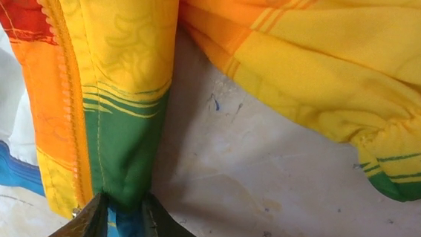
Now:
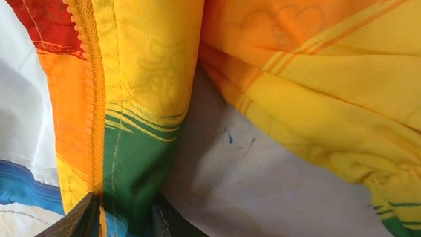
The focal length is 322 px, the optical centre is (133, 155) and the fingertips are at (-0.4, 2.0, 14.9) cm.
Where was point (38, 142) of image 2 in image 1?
[15, 118]
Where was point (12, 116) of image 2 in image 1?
out of view
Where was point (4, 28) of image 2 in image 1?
out of view
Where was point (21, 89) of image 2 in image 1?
out of view
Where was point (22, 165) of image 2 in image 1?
[0, 139]
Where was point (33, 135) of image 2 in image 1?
[10, 109]
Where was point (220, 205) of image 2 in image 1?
[208, 173]
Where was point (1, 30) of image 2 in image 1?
out of view
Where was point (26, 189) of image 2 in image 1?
[3, 165]
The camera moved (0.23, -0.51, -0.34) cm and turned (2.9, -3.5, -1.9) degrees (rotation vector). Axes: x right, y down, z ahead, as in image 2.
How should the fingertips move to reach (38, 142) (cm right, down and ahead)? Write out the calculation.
In image 1: (15, 118)
Lens distortion: small
Corrected for the turn = (15, 118) rotated by (-2.9, 3.5, 1.9) degrees = (38, 132)
Parallax in y = 132 - 142 = -10 px
Pixels from centre = 132 - 155 = -23 px
Depth = (focal length * move down - pixels from centre * move ahead) / parallax = (322 * (-0.51) - (-23) * (-0.34)) / (-10) = (-164.22 - 7.82) / (-10) = -172.04 / (-10) = 17.2 cm
Right of the camera = (x - centre x) * depth / focal length = (38 - 133) * 17.2 / 322 = -5.1 cm
Down from the camera = (y - centre y) * depth / focal length = (142 - 155) * 17.2 / 322 = -0.7 cm
Offset = (right, down, depth) - fingertips = (-5.1, -0.7, 17.2) - (-0.4, 2.0, 14.9) = (-4.7, -2.7, 2.3) cm
Between the fingers? no
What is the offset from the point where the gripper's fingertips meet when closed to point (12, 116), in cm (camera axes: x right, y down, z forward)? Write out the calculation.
In image 1: out of view, so can't triangulate
Depth by eye: about 16.9 cm
Right of the camera = (x - centre x) * depth / focal length = (12 - 133) * 16.9 / 322 = -6.4 cm
Down from the camera = (y - centre y) * depth / focal length = (116 - 155) * 16.9 / 322 = -2.0 cm
Offset = (right, down, depth) - fingertips = (-6.4, -2.0, 16.9) - (-0.4, 2.0, 14.9) = (-6.0, -4.0, 2.0) cm
Between the fingers? no
